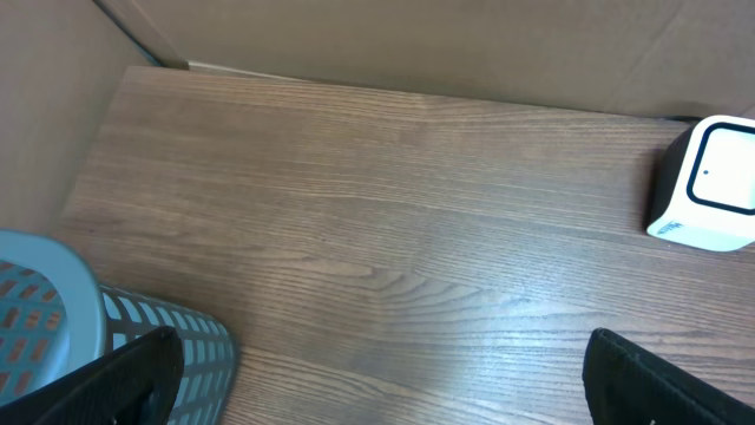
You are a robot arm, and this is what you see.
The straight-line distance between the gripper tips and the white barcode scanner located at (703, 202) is eighteen inches.
